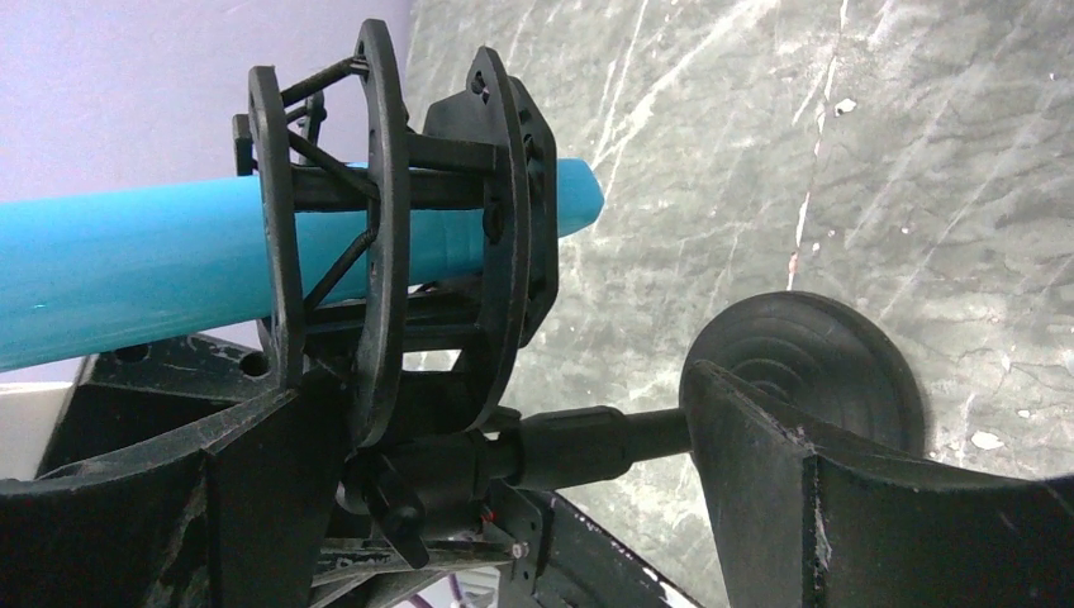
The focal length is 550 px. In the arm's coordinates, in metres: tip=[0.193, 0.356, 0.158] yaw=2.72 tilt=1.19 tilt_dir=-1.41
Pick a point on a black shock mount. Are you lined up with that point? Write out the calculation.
Black shock mount: at (380, 252)
Where the gripper would land, going straight down: (805, 349)
Gap right in the image: about 0.029 m (as if seen from straight overhead; perspective puts the point's pixel left of the landing spot)
Gap up in the image: about 0.026 m
Image right, in the arm's axes = (cos(yaw), sin(yaw)) = (cos(2.72), sin(2.72)) = (-0.912, 0.409)
Image up, in the arm's axes = (-sin(yaw), cos(yaw)) = (-0.409, -0.912)
Move = gap right * image right + gap up * image up = 0.029 * (-0.912, 0.409) + 0.026 * (-0.409, -0.912) = (-0.037, -0.012) m
Goal = tip + move = (0.193, 0.356) + (-0.037, -0.012) = (0.156, 0.344) m
Length of the move = sqrt((-0.037)^2 + (-0.012)^2) = 0.039 m
Lined up (within 0.02 m)? 0.039 >= 0.02, so no
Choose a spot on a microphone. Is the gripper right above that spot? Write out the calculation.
Microphone: at (152, 265)
Where the gripper would land, going straight down: (805, 349)
Gap right in the image: about 0.006 m (as if seen from straight overhead; perspective puts the point's pixel left of the landing spot)
Gap up in the image: about 0.023 m
Image right, in the arm's axes = (cos(yaw), sin(yaw)) = (cos(2.72), sin(2.72)) = (-0.912, 0.409)
Image up, in the arm's axes = (-sin(yaw), cos(yaw)) = (-0.409, -0.912)
Move = gap right * image right + gap up * image up = 0.006 * (-0.912, 0.409) + 0.023 * (-0.409, -0.912) = (-0.015, -0.019) m
Goal = tip + move = (0.193, 0.356) + (-0.015, -0.019) = (0.178, 0.337) m
Length of the move = sqrt((-0.015)^2 + (-0.019)^2) = 0.024 m
Lined up (within 0.02 m)? 0.024 >= 0.02, so no
